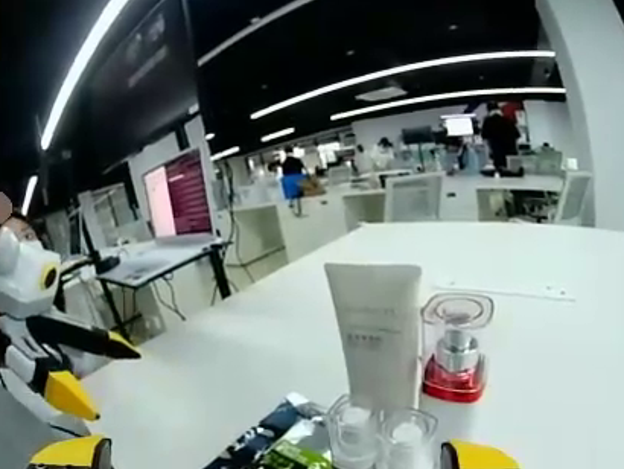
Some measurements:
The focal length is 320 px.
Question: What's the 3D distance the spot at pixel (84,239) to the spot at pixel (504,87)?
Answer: around 231.6 in

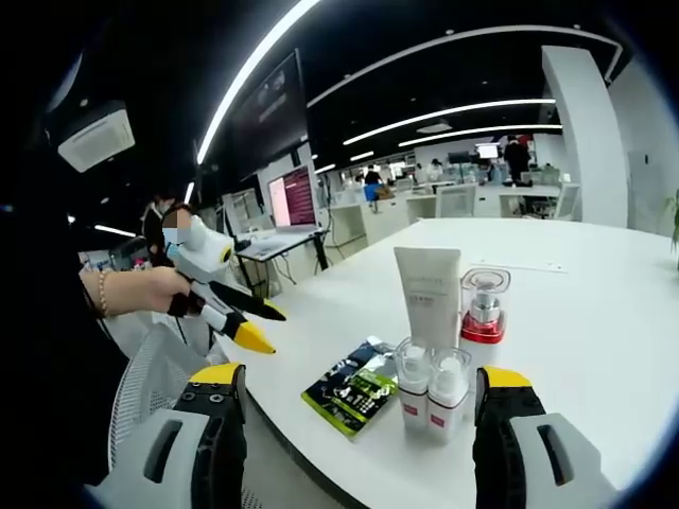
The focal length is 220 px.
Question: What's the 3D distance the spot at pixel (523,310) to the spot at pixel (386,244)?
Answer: around 25.7 in

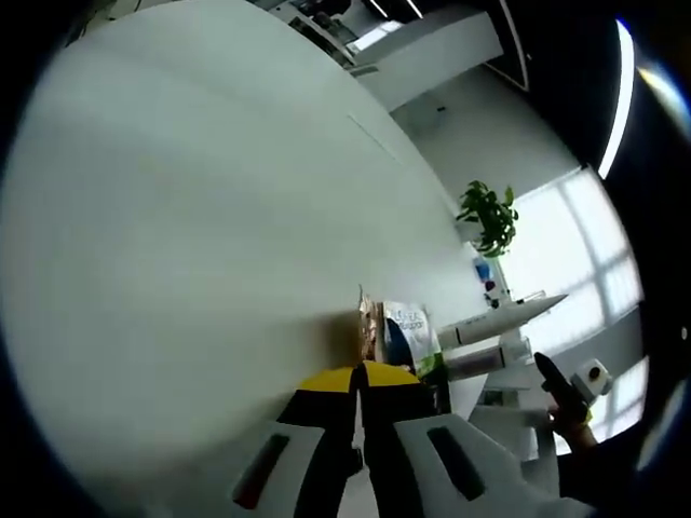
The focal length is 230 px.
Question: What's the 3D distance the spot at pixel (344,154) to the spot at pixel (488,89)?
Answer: around 147.3 in

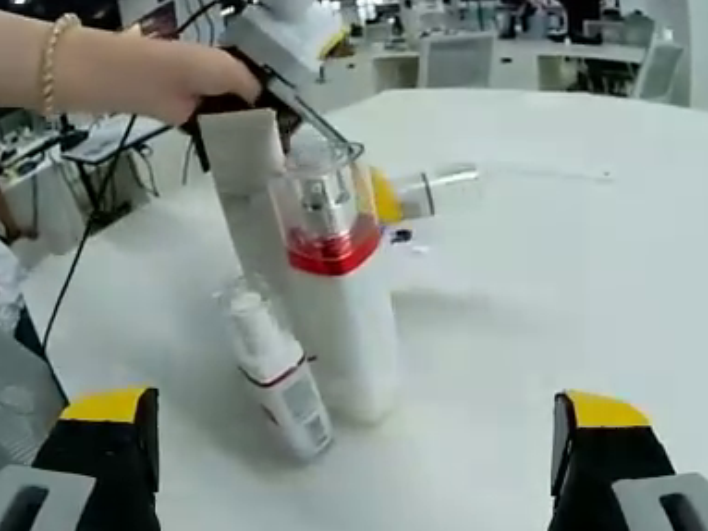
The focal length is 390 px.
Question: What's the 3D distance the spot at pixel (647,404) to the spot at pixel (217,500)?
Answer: around 10.8 in

